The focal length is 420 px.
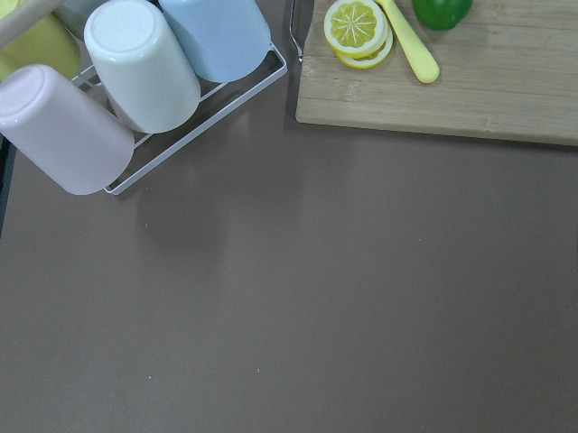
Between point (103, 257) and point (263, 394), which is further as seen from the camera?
point (103, 257)

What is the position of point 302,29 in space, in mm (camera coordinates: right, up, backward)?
(13, 199, -440)

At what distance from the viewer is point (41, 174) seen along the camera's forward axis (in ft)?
1.482

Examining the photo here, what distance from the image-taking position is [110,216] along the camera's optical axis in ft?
1.436

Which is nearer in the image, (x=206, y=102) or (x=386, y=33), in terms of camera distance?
(x=386, y=33)

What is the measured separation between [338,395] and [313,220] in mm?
167

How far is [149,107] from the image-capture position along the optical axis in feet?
1.062

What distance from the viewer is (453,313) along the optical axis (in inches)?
15.42

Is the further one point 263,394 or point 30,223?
point 30,223

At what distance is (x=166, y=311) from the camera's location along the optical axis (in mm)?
419

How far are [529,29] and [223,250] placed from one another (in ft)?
1.209

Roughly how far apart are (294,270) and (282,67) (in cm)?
20.7

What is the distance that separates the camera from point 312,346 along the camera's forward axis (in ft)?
1.315

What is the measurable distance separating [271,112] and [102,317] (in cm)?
27.1

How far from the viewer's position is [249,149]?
43.2 cm

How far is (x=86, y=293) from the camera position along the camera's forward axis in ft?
1.410

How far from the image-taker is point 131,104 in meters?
0.318

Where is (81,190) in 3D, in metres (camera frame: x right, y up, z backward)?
(-0.166, 0.023, -0.336)

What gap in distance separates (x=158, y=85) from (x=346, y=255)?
22.6cm

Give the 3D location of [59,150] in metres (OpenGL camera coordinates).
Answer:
(-0.166, 0.050, -0.303)

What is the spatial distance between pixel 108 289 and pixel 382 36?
1.210ft
